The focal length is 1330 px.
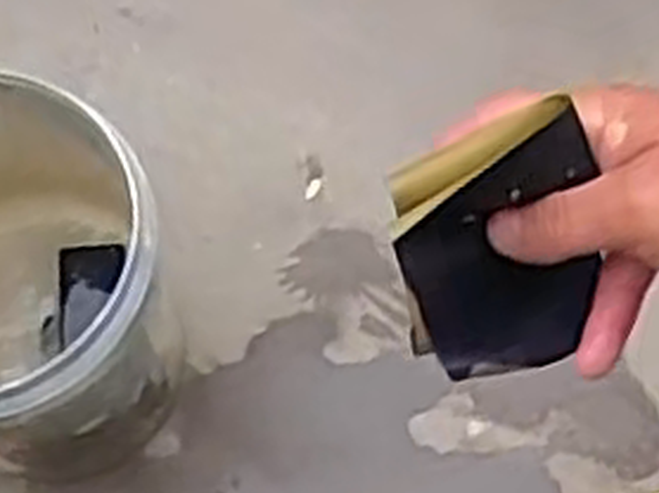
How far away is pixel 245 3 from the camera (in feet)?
5.511

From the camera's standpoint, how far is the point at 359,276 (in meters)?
1.424

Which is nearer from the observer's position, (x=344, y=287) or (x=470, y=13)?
(x=344, y=287)

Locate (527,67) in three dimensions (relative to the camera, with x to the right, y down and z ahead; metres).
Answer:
(0.243, -0.220, 1.646)

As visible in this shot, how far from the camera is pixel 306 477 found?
134.5cm

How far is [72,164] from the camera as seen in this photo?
127.3cm

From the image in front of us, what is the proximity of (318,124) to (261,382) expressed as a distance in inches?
13.09

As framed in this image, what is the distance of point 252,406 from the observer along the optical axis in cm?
136.5

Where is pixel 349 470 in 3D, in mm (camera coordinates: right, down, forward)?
(21, 229, 1348)

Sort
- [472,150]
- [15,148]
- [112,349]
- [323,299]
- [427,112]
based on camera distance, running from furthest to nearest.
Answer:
1. [427,112]
2. [323,299]
3. [15,148]
4. [112,349]
5. [472,150]

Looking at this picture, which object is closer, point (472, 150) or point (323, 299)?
point (472, 150)

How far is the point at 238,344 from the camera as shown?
1385 millimetres

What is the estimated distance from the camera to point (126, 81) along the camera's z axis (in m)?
1.523

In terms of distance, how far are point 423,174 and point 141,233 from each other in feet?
2.377

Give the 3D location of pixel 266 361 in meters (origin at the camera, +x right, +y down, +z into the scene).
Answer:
(-0.065, 0.120, 1.377)

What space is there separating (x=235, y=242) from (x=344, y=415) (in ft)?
0.734

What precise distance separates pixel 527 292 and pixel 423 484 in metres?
0.910

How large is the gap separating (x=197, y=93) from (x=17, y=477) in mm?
484

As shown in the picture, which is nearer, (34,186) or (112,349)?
(112,349)

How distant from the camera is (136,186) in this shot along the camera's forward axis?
1130 millimetres

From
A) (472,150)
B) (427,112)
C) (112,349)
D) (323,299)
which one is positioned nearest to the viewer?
(472,150)

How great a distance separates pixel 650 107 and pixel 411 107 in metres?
1.157

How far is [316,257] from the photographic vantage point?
1435 millimetres
